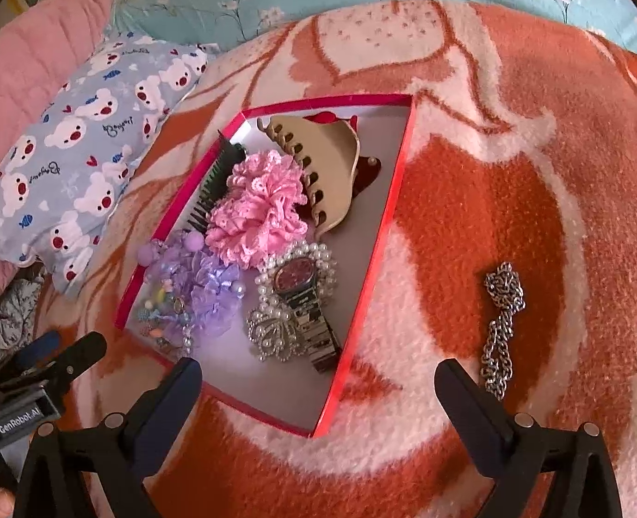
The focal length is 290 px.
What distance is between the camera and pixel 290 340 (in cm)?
17.0

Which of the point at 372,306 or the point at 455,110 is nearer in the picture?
the point at 372,306

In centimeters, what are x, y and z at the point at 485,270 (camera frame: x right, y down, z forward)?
(11.4, 0.6, 17.0)

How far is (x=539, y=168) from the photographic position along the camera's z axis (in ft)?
0.619

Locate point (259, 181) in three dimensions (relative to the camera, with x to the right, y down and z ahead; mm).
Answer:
(-37, -50, 175)

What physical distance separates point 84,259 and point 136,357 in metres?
0.255

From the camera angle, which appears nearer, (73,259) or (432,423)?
(432,423)

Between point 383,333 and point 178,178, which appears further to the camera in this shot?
point 178,178

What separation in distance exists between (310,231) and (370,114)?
0.147 meters

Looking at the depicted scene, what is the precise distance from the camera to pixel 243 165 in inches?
8.04

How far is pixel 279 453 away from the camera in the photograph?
141 millimetres

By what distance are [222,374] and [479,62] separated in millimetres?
441

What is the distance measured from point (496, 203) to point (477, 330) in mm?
105

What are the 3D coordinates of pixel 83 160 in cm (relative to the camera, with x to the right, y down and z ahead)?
(-35.6, -15.9, 30.6)

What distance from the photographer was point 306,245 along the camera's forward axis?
195 mm

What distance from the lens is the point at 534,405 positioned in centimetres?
10.9

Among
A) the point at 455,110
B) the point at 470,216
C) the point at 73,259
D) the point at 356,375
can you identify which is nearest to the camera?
the point at 356,375

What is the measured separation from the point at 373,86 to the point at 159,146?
0.371 m

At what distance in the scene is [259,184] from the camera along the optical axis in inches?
6.90

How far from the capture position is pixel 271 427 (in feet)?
0.500

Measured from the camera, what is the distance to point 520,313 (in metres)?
0.145

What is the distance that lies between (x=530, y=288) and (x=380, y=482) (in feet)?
0.498

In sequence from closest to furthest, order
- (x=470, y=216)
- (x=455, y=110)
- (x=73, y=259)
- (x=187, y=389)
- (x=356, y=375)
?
(x=187, y=389) < (x=356, y=375) < (x=470, y=216) < (x=455, y=110) < (x=73, y=259)
